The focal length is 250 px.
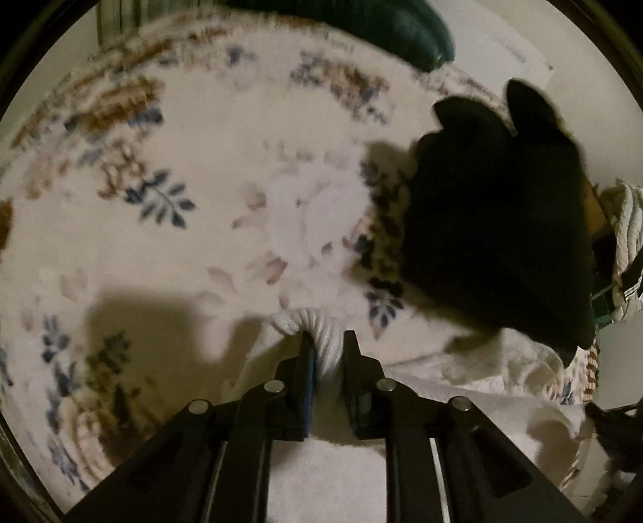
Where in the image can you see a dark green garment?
(402, 28)

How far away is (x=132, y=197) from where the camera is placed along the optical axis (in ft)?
0.57

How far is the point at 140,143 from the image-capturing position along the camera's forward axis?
19.3 cm

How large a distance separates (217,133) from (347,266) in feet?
0.65

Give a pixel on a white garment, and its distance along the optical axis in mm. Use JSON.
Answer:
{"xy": [461, 386], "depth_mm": 183}

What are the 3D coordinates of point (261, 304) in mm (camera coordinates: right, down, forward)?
(-45, 25, 176)

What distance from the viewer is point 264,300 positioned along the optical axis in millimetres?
178

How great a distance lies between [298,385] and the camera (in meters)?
0.07

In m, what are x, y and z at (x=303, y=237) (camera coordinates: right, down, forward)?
(-0.015, -0.027, 0.204)

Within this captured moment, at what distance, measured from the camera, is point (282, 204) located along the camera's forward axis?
0.21m

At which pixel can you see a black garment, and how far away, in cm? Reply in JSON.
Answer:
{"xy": [494, 225], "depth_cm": 15.6}

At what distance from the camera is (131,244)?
0.531ft

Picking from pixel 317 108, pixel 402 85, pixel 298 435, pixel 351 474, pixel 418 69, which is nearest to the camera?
pixel 298 435

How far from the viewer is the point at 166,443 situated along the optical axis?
0.144ft

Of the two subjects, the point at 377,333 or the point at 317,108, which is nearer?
the point at 377,333

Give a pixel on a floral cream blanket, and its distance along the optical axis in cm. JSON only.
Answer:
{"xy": [200, 141], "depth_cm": 21.3}

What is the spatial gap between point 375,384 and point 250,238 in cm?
15.2

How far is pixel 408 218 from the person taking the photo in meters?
0.23

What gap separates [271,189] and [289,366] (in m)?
0.17

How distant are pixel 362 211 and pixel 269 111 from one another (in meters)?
0.17

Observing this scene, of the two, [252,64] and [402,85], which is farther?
[402,85]
